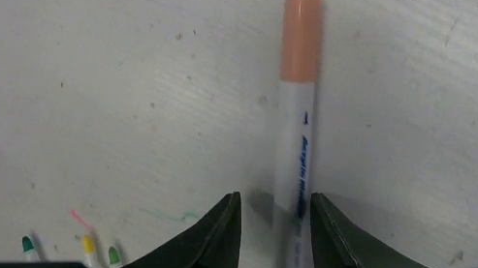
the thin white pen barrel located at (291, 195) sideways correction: Right: 0.006 metres.
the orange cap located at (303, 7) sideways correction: Right: 0.010 metres.
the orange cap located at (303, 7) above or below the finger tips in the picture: Above.
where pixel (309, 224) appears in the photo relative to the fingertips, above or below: Below.
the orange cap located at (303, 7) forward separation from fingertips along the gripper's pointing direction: 0.037 metres.
